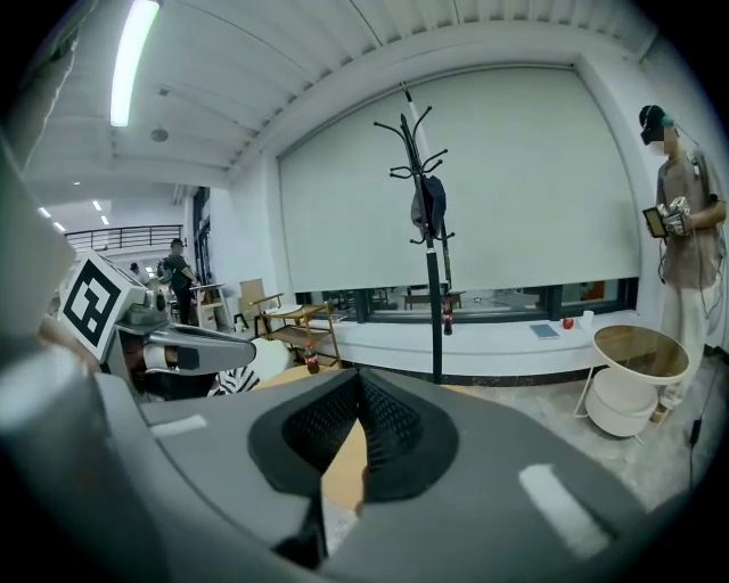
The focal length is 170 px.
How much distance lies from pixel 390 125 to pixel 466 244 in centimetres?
120.2

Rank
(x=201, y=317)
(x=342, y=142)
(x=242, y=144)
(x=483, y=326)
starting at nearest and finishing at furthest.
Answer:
(x=483, y=326), (x=342, y=142), (x=242, y=144), (x=201, y=317)

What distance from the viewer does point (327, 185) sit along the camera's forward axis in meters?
1.586

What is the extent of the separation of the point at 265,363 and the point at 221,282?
2780 mm

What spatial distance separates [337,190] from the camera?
1538mm

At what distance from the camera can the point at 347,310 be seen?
74.18 inches

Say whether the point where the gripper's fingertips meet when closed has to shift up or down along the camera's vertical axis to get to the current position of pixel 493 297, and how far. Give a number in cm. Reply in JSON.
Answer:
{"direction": "down", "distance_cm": 7.6}

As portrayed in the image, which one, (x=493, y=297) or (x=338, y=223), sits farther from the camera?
(x=338, y=223)

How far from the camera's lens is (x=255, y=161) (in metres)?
1.837

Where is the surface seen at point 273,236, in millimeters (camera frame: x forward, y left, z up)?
(1880, 1023, 541)

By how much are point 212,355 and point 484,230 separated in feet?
4.604

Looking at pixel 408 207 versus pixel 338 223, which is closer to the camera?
pixel 408 207

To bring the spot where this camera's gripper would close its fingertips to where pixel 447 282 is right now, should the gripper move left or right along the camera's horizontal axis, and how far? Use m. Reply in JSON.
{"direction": "right", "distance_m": 0.647}

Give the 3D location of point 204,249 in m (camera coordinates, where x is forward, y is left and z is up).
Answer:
(4.151, 4.762, 0.978)

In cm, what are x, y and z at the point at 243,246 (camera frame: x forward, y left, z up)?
(220.2, 170.6, 51.6)

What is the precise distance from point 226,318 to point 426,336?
3.087 meters

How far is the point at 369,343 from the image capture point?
1365 millimetres

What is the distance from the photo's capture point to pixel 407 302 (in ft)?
5.238

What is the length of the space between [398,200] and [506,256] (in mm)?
903

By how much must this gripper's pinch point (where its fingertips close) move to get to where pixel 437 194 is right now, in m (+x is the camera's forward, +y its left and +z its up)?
(0.569, -0.348, 0.441)

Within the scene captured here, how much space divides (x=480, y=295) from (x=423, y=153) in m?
1.230

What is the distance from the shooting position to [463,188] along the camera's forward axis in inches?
40.90

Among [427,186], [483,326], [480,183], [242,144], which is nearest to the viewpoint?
[427,186]

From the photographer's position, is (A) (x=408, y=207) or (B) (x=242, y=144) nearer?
(A) (x=408, y=207)

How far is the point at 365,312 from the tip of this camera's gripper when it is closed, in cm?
159.2

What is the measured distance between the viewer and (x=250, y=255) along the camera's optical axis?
2.124 m

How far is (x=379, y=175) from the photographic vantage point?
1.320 metres
